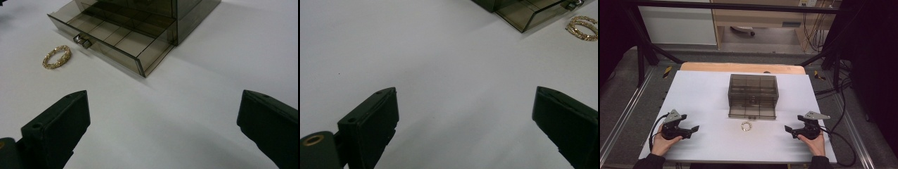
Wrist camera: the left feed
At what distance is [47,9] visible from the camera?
1.193 feet

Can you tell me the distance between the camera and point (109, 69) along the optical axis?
0.194 m

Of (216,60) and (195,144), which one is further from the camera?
(216,60)

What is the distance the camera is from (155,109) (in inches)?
5.82

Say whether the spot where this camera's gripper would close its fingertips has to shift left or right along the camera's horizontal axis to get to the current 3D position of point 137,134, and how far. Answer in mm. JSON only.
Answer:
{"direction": "left", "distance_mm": 19}

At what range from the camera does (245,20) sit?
0.679 feet

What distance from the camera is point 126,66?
185 millimetres

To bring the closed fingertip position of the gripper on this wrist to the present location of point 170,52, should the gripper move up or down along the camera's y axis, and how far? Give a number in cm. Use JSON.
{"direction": "up", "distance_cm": 4.9}

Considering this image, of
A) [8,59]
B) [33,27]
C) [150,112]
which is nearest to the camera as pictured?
[150,112]

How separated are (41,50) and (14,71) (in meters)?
0.051

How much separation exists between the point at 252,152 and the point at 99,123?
0.427 feet

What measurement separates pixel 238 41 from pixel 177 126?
0.439 feet

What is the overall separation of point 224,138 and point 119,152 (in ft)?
0.283

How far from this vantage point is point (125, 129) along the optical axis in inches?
5.53

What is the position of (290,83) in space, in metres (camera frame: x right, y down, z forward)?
(0.131, -0.001, 0.139)

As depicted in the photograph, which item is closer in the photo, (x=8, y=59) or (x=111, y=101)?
(x=111, y=101)

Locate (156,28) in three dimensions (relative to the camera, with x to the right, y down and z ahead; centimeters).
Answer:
(1.1, -7.5, 20.4)

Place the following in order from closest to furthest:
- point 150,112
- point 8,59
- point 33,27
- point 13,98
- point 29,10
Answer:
point 150,112, point 13,98, point 8,59, point 33,27, point 29,10

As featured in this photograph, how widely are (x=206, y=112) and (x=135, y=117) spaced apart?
6.5 cm

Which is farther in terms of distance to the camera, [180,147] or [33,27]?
[33,27]

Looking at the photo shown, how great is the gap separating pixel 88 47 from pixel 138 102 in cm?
11.5

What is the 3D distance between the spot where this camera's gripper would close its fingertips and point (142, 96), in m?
0.050

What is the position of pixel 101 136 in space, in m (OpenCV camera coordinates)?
(-0.043, 0.048, 0.140)

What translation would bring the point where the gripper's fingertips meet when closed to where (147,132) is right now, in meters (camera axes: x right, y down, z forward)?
(-0.010, 0.033, 0.023)

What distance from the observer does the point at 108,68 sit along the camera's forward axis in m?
0.196

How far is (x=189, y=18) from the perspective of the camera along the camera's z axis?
0.186 meters

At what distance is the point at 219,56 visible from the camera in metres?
0.176
